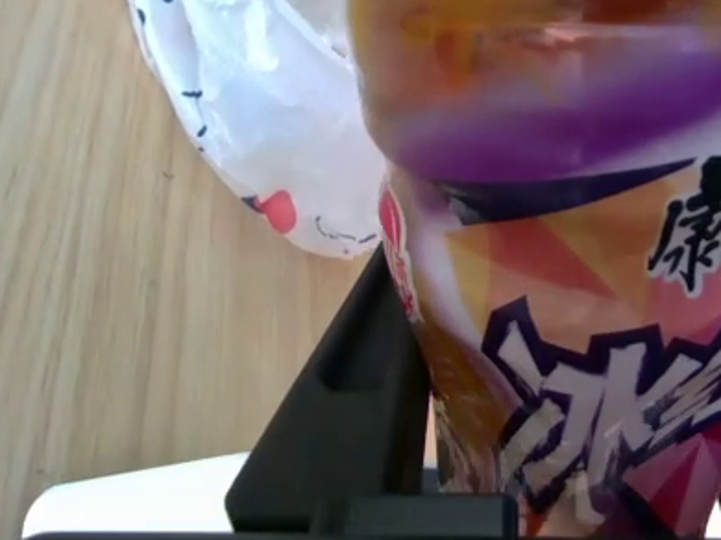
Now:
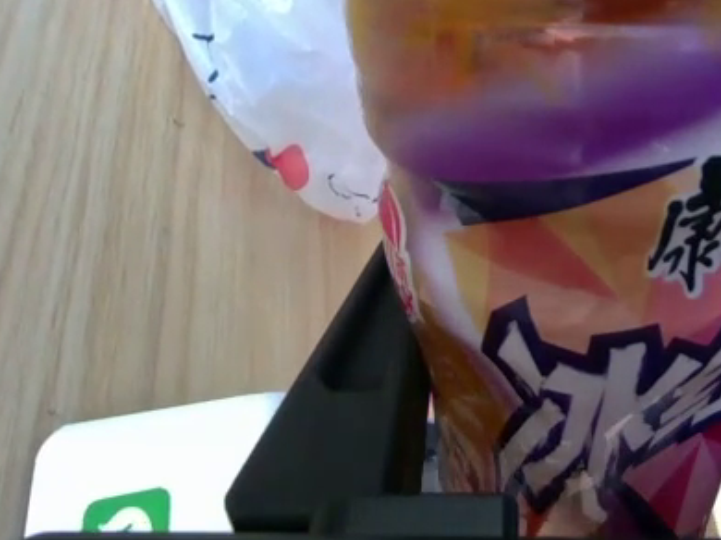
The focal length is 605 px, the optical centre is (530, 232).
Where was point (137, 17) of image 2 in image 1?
[129, 76]
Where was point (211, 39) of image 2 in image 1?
[200, 96]
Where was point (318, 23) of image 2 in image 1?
[303, 79]
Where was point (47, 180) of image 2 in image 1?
[39, 244]
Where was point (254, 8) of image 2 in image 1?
[240, 68]
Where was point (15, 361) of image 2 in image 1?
[6, 424]
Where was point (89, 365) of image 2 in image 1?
[78, 422]
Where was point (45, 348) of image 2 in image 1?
[35, 409]
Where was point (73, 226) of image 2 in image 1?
[64, 287]
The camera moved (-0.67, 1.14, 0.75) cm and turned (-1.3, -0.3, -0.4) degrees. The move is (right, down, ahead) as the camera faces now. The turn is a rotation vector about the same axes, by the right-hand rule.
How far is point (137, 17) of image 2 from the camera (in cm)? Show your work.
Same point in image 1: (129, 76)
Lens distortion: small
Without the rotation = (129, 76) rotated by (1.3, 0.3, 0.4) degrees = (132, 59)
Shift in y = 59 - 17 = 42 px
Pixels from centre = 59 - 232 = -173 px
Depth = (focal length * move down - pixels from centre * move ahead) / shift = (605 * 1.14 - (-173) * 0.75) / 42 = (689.7 - (-129.75)) / 42 = 819.45 / 42 = 19.5 cm
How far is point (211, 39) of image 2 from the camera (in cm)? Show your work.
Same point in image 1: (200, 96)
Lens distortion: small
Without the rotation = (200, 96) rotated by (1.3, 0.3, 0.4) degrees = (203, 80)
Shift in y = 80 - 39 = 41 px
Pixels from centre = 80 - 232 = -152 px
Depth = (focal length * move down - pixels from centre * move ahead) / shift = (605 * 1.14 - (-152) * 0.75) / 41 = (689.7 - (-114)) / 41 = 803.7 / 41 = 19.6 cm
